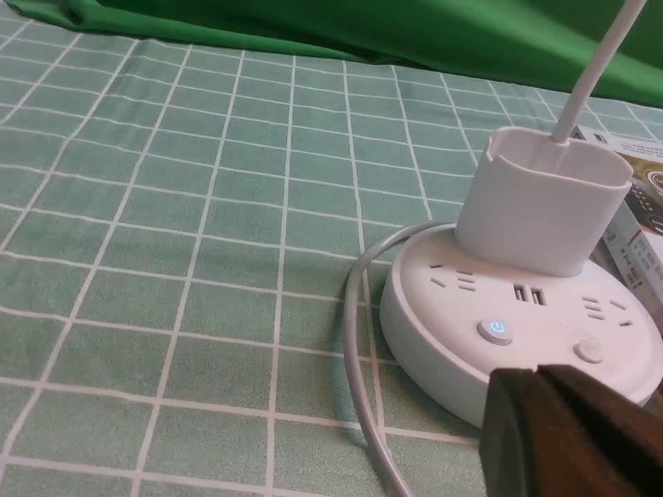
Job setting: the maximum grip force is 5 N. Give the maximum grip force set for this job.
The maximum grip force is 5 N.
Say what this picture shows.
A round white device with buttons and a raised holder sits on a green surface marked with a grid of white lines.
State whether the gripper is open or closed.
I can't tell, because only a dark, blurry shape that may be part of the gripper shows at the bottom edge.
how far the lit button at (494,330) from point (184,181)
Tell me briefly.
Going straight from the lit button at (494,330) to point (184,181) covers 22 cm.
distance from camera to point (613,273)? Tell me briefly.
Point (613,273) sits 39 cm from the camera.
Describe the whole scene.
A round white base with buttons, dark markings and a raised cup-like part stands on the right side of a green surface with a white grid. A grey cable curves from it toward the bottom edge, and a pale rod rises from the top of the raised part. Green fabric runs along the back, a box-like object is partly visible at the right, and a dark blurry shape is in the lower right corner.
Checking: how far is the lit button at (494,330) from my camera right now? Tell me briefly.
The lit button at (494,330) sits 29 cm from the camera.
